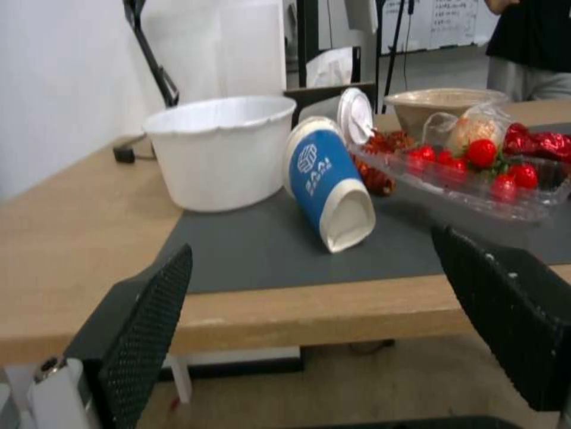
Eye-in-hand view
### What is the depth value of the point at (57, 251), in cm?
~33.9 cm.

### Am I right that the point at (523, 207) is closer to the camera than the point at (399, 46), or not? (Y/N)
Y.

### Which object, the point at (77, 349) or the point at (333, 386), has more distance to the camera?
The point at (333, 386).

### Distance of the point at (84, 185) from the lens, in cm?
~51.7 cm.

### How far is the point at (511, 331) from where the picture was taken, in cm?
~7.6 cm.

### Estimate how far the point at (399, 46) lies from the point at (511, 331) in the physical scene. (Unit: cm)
~267.4 cm.

